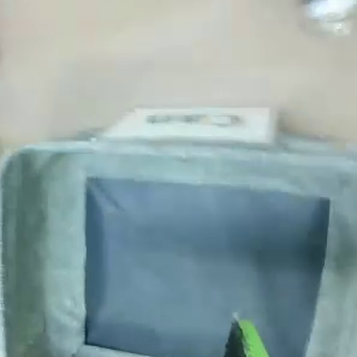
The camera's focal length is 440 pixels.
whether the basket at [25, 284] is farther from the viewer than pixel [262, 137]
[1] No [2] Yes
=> 2
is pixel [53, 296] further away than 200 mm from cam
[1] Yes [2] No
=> 1
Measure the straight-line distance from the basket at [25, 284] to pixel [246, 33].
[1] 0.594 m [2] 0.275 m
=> 2
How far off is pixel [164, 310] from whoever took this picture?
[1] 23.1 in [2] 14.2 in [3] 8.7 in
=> 2
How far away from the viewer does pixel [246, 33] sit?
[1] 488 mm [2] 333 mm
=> 2
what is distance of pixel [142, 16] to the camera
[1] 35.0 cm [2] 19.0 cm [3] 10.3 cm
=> 1
